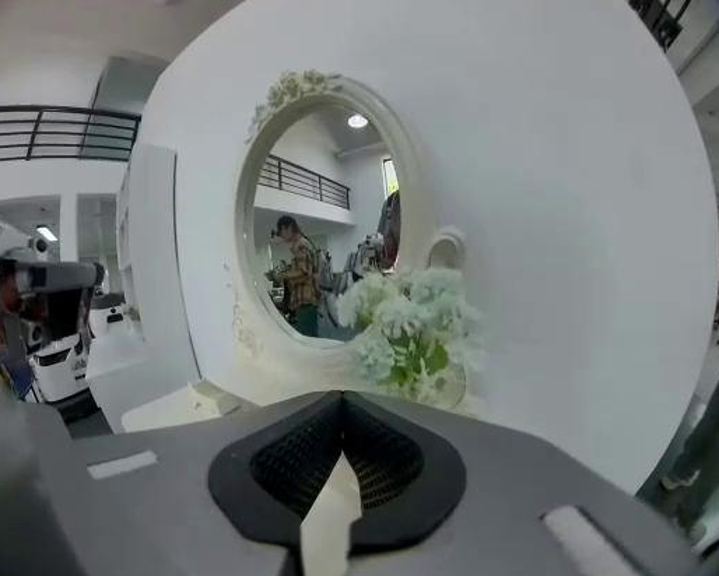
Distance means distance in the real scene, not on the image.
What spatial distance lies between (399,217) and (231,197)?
48.7cm

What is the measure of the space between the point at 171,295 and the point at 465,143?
1.317m

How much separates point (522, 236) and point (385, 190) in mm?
239

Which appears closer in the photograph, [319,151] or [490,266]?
[490,266]

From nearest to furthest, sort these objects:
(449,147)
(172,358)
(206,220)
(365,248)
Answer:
(449,147)
(365,248)
(206,220)
(172,358)

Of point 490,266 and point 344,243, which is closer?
point 490,266

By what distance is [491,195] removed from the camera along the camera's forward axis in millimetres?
292

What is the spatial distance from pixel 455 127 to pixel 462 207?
0.462 feet

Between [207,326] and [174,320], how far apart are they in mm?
371

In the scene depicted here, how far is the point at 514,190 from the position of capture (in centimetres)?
27.6

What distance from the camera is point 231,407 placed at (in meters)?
0.437

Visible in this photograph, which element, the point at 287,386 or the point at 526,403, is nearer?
the point at 526,403

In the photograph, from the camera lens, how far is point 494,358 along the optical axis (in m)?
0.331

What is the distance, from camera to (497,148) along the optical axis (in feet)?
0.896

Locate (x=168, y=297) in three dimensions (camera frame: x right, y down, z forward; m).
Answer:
(-0.985, 0.051, 0.865)

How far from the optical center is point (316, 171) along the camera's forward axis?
42.6 centimetres

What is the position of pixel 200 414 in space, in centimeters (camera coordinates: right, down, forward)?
(-41.1, 33.7, 42.6)

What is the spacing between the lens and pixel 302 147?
1.400 feet

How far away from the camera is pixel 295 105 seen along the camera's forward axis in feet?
1.240

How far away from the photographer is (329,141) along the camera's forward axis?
1.288 ft

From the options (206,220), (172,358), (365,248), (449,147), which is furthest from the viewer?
(172,358)

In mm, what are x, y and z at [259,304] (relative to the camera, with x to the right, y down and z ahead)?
(-279, 46, 557)

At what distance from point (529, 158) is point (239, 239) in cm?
67.5
